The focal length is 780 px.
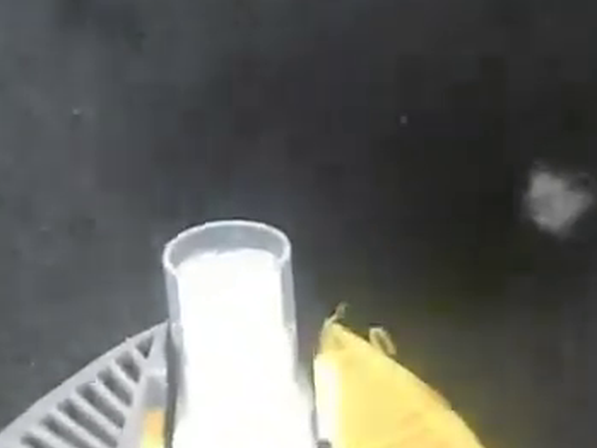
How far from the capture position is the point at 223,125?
116mm

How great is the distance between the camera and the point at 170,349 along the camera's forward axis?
0.12 meters

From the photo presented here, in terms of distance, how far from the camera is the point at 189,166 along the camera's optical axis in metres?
0.12

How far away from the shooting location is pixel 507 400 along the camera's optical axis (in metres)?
0.14

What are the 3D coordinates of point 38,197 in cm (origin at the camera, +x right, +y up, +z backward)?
(-4.0, 0.4, -11.9)

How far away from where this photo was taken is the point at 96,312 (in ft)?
0.42

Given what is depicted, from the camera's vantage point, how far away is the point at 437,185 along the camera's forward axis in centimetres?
12.2

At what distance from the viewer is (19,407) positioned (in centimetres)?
13.6

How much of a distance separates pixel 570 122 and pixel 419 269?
32 millimetres

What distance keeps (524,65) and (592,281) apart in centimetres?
4.0

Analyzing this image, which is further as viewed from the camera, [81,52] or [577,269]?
[577,269]

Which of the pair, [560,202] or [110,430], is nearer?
[110,430]

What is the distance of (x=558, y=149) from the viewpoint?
0.12m

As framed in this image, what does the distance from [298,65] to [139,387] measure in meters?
0.05

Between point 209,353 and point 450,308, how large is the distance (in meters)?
0.04

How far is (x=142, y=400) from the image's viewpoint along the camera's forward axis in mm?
106

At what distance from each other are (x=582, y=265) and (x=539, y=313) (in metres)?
0.01

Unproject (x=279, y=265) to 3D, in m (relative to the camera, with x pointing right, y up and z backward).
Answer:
(-0.002, -0.005, -0.100)

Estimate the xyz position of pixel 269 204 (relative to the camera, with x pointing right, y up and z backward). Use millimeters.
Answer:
(-5, 3, -122)

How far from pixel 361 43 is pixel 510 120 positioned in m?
0.03

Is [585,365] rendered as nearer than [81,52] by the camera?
No
